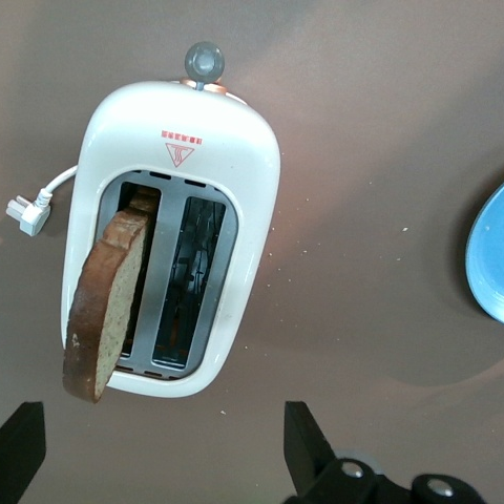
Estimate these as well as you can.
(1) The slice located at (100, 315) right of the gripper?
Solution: No
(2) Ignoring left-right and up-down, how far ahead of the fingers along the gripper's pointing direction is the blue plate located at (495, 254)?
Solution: Approx. 25.8 cm
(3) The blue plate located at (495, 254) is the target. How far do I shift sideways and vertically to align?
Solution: Right by 32.4 cm; up by 4.2 cm
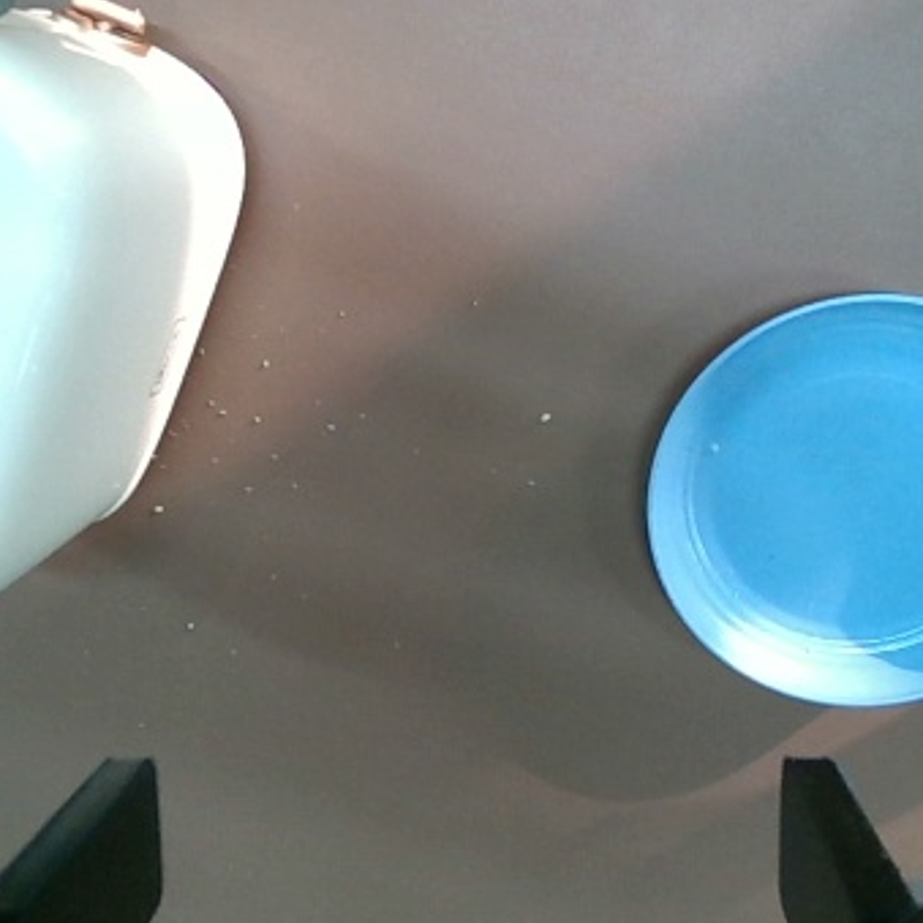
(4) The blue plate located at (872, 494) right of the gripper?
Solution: Yes
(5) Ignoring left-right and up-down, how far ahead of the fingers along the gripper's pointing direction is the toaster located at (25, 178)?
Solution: Approx. 16.8 cm
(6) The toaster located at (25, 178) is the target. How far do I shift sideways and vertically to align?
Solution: Left by 14.8 cm; up by 11.1 cm
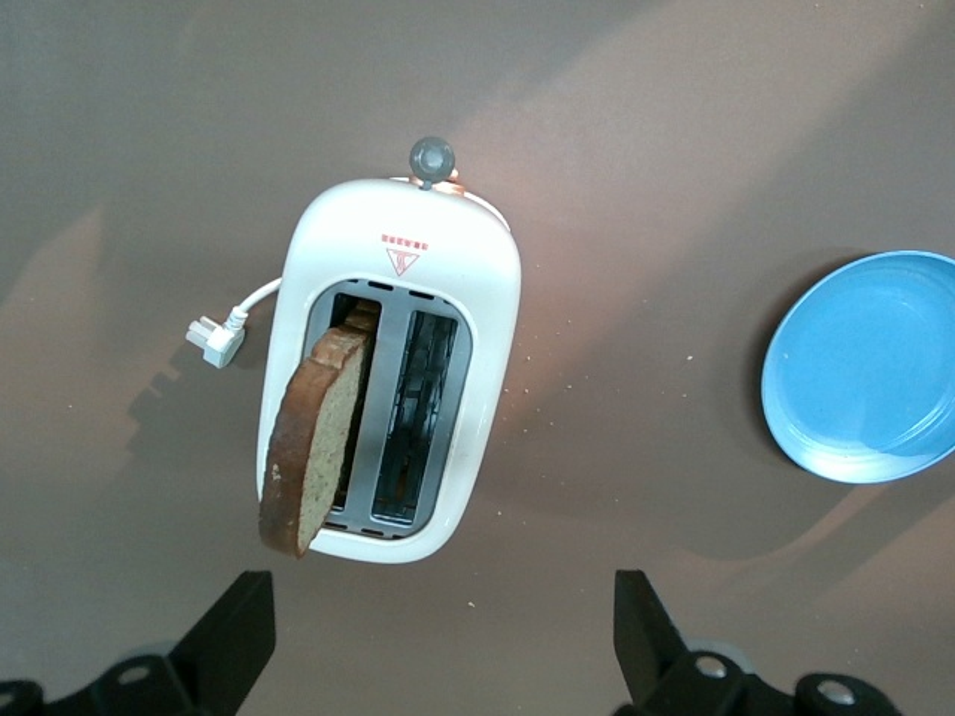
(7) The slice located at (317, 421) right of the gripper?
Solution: No
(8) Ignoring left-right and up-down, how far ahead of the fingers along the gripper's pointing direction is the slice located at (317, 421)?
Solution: Approx. 9.2 cm
